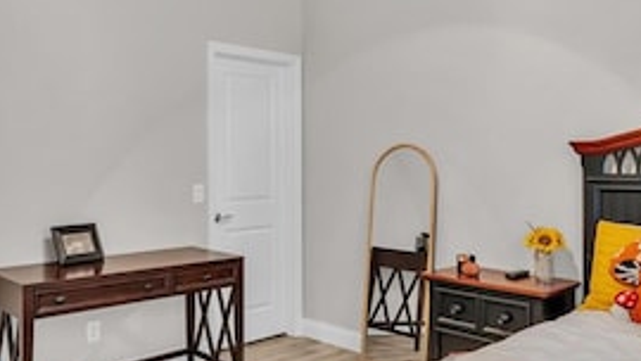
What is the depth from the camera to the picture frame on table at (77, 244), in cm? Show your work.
Opposite edges: (50, 244), (102, 244)
True span parallel to the image plane ≈ 28.4 cm
Apparent span = 102 − 50 = 52 px
Focal length ≈ 640 px
Depth = focal length × true span / apparent span = 640 × 28.4 / 52 = 349.5 cm
